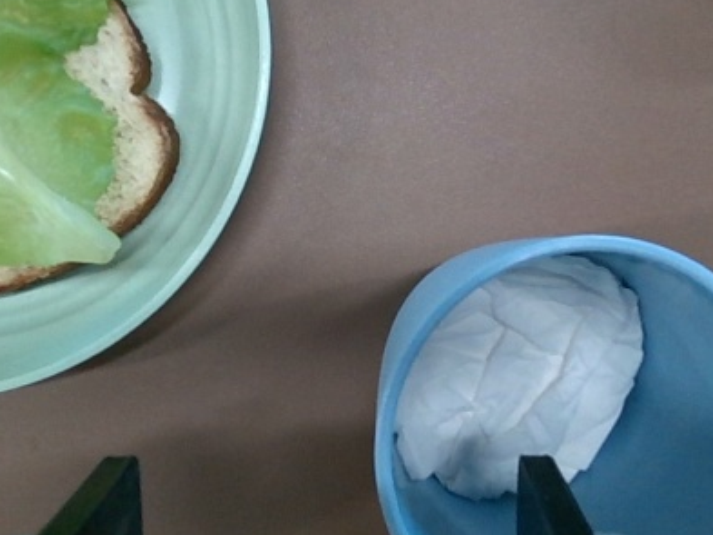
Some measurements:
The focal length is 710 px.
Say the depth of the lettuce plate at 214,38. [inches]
8.3 inches
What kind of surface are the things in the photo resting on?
They are resting on a plain, smooth brown surface.
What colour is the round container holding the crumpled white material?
Light blue
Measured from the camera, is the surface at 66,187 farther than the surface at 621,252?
Yes
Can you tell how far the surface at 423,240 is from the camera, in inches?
9.1 inches
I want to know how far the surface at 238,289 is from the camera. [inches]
9.1 inches
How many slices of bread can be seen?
One slice of bread can be seen.
